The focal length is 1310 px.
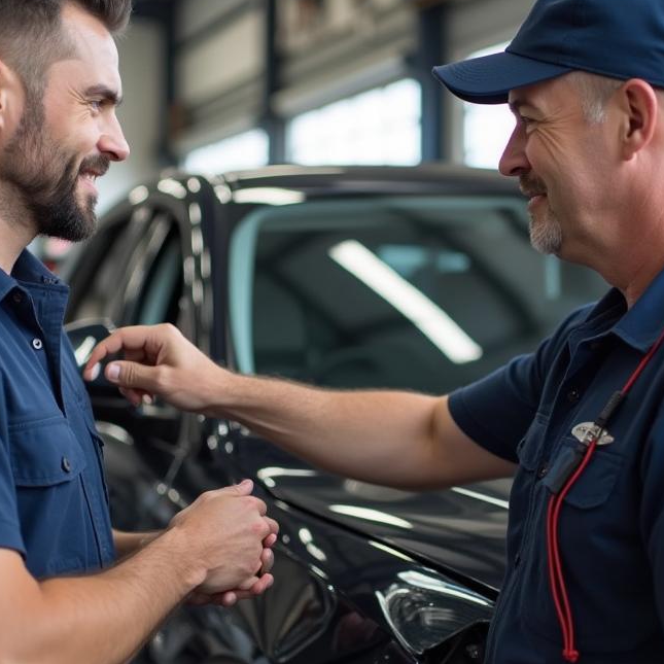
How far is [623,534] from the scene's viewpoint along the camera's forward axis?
4.29 feet

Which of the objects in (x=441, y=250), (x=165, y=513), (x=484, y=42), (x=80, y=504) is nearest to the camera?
(x=80, y=504)

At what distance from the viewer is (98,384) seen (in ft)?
8.39

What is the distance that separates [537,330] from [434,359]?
26cm

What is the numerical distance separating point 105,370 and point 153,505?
540mm

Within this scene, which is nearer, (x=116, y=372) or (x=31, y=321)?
(x=31, y=321)

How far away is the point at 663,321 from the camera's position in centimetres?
139

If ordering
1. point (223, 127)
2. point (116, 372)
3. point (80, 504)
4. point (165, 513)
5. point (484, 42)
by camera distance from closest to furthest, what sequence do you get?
point (80, 504) → point (116, 372) → point (165, 513) → point (484, 42) → point (223, 127)

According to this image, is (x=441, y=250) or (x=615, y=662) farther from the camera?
(x=441, y=250)

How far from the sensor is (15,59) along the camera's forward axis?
5.05ft

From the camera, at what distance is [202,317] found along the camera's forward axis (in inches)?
106

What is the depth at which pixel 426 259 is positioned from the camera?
9.96 feet

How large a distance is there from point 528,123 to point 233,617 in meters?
1.01

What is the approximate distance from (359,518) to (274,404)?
27cm

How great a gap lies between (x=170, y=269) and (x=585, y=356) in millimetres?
1740

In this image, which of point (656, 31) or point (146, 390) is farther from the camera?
point (146, 390)

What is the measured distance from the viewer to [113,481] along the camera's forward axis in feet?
9.61

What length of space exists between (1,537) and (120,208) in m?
2.37

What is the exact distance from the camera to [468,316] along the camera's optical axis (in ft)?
9.73

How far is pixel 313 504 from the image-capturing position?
2.18 meters

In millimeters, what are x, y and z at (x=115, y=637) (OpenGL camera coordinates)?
(-223, -315, -1349)

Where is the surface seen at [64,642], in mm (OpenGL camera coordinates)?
(-265, -308, -1296)

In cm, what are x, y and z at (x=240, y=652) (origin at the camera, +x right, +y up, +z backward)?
(-15, -51, -208)
